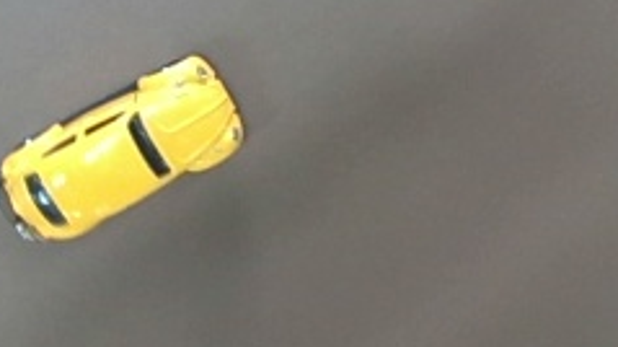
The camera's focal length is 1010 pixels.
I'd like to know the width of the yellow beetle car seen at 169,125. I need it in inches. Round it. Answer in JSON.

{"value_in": 2}

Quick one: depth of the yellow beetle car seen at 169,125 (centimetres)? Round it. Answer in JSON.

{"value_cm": 43}

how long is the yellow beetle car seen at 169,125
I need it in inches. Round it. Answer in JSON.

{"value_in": 5}

